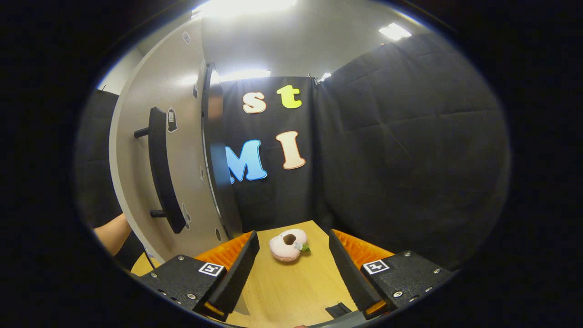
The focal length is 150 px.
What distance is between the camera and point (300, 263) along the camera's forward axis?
18.27 inches

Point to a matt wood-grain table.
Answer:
(291, 282)

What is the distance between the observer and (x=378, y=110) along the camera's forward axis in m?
0.614

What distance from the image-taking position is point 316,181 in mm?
969

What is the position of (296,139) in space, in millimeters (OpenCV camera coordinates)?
(28, -218, 968)

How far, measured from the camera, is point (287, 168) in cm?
93.8

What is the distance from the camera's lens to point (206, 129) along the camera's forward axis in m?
0.348

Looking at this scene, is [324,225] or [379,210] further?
[324,225]

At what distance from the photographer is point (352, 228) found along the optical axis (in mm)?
753

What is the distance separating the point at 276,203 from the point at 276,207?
35 millimetres

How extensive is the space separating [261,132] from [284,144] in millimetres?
184

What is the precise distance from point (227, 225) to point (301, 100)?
3.425 feet

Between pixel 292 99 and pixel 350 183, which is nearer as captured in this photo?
pixel 350 183

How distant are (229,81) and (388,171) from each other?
129.6 centimetres

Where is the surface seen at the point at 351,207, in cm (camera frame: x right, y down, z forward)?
(34.4, 26.8, 77.4)

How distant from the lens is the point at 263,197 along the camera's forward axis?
0.895 m

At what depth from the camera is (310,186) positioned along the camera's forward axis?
37.80 inches
